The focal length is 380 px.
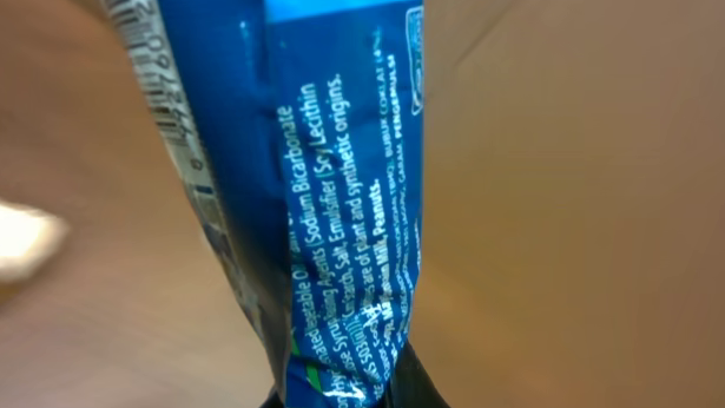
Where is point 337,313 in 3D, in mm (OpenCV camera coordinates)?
(-4, 19, 65)

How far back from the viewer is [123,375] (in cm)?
32.8

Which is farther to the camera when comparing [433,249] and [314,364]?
[433,249]

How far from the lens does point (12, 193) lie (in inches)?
14.01

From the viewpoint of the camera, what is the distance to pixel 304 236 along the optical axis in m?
0.062

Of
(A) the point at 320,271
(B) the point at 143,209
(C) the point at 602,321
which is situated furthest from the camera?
(C) the point at 602,321

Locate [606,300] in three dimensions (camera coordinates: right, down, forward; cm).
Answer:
(30.3, 11.9, 47.7)

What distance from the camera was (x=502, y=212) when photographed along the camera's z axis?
0.480 metres

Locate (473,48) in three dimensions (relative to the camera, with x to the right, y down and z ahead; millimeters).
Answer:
(115, -161, 398)

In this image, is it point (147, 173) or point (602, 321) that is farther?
point (602, 321)

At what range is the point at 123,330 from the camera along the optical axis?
1.128ft

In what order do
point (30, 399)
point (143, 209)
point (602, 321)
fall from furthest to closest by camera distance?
point (602, 321) → point (143, 209) → point (30, 399)

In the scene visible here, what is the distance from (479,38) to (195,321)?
404 millimetres

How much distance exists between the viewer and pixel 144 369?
0.336 metres

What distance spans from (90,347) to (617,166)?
1.730ft

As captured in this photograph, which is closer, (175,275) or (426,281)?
(175,275)

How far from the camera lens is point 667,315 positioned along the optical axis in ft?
1.502

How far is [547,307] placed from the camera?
1.713 feet

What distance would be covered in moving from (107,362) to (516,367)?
483 millimetres

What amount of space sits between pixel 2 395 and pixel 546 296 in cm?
57.1

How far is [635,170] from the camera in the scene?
0.385m

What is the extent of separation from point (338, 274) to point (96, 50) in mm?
569

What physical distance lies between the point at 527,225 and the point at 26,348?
516mm
